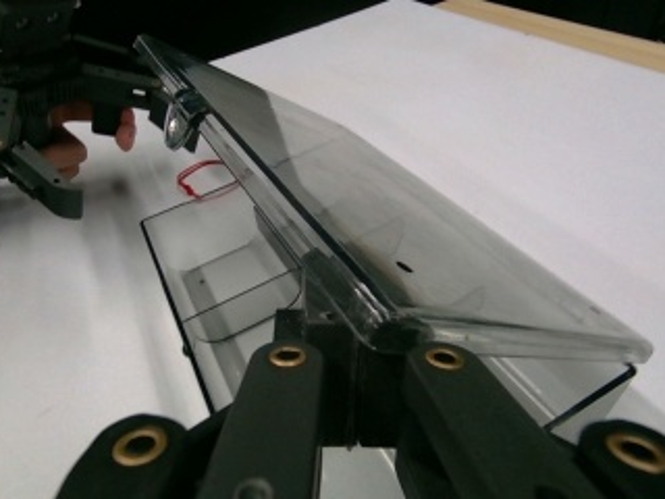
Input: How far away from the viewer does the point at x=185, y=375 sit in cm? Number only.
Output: 21.2
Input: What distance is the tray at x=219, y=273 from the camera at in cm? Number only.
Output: 25.9
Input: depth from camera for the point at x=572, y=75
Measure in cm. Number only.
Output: 38.1
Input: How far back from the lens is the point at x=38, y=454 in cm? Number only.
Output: 19.0
